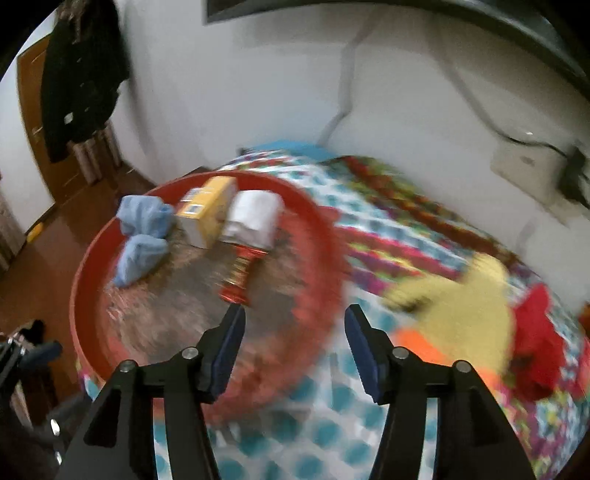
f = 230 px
Input: What's the camera's distance to the white roll, in cm?
Output: 24 centimeters, roughly.
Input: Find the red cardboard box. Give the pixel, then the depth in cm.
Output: I can't tell, because I don't see any red cardboard box.
Input: distance from camera to the surface at (293, 357), in cm?
Output: The depth is 18 centimeters.
Input: Where in the image can you see a red snack packet?
Output: (242, 271)
